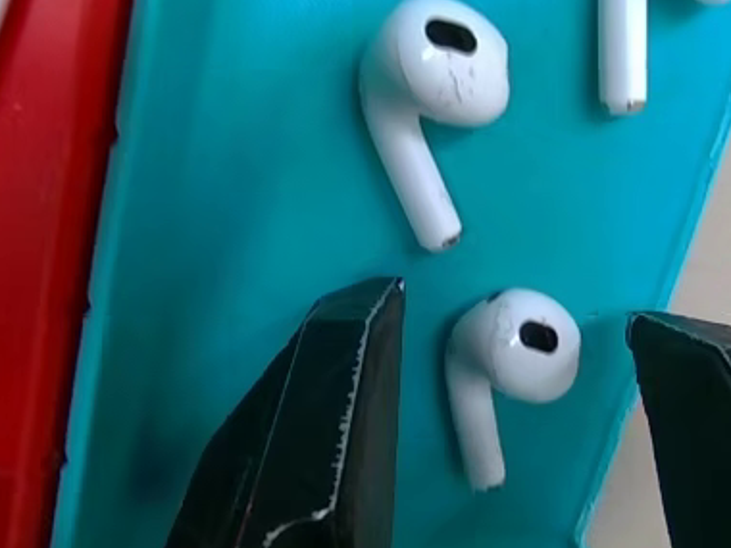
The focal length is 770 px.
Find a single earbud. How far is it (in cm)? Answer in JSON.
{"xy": [506, 362], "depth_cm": 9.7}
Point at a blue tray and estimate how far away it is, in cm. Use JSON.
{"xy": [247, 210], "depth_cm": 9.4}
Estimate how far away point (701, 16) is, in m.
0.100
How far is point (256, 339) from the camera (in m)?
0.099
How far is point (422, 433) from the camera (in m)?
0.108
